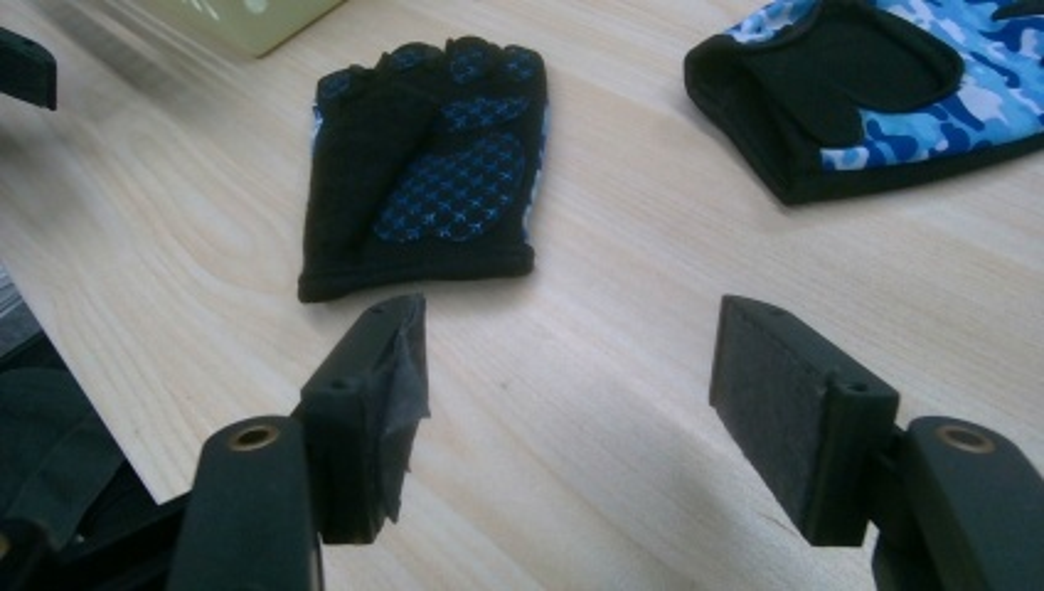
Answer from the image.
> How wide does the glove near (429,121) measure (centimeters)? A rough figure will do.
About 8 cm.
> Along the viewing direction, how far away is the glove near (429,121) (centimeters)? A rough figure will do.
About 19 cm from the camera.
